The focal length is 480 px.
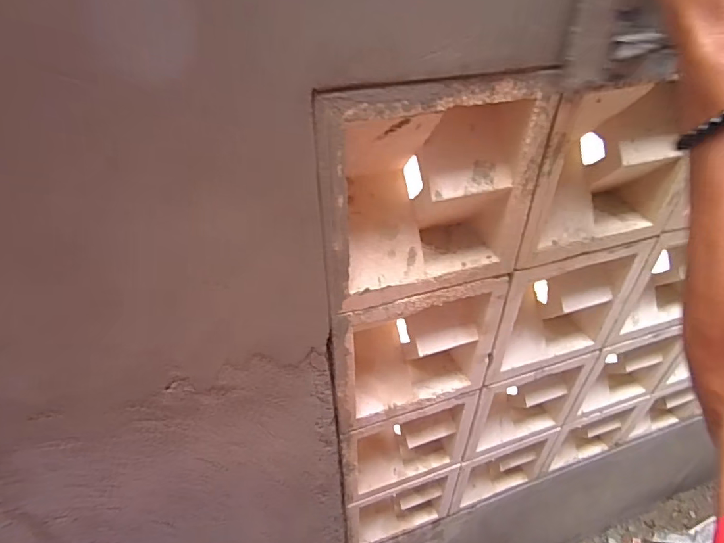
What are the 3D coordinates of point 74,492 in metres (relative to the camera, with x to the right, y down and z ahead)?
(-0.281, 0.218, 0.471)

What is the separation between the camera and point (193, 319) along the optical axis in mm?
407

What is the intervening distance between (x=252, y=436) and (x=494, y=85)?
41.9cm

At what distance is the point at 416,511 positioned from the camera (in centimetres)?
83.3

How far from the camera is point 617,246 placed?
534mm

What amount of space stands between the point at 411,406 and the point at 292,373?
184 mm

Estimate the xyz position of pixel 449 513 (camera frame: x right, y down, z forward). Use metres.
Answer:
(0.162, 0.450, 0.841)

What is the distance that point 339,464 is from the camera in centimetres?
61.3

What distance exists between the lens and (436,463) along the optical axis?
0.72m

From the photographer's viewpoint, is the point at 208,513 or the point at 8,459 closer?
the point at 8,459

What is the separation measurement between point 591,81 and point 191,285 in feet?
1.13

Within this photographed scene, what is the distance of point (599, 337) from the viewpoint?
649mm

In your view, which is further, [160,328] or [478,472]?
[478,472]

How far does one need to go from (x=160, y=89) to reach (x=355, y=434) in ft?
1.39

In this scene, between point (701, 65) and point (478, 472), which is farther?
point (478, 472)

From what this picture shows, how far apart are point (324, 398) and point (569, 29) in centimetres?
39.7

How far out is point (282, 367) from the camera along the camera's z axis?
0.47m

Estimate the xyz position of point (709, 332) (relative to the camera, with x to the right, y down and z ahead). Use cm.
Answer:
(22.1, 3.9, 29.1)

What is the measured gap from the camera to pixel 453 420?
674 mm

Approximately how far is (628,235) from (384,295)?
287 mm

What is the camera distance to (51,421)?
1.390 ft

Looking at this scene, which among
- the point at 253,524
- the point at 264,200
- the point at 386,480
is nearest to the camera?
the point at 264,200

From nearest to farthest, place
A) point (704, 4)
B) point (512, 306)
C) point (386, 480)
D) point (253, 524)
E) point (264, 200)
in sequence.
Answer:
point (704, 4) < point (264, 200) < point (512, 306) < point (253, 524) < point (386, 480)
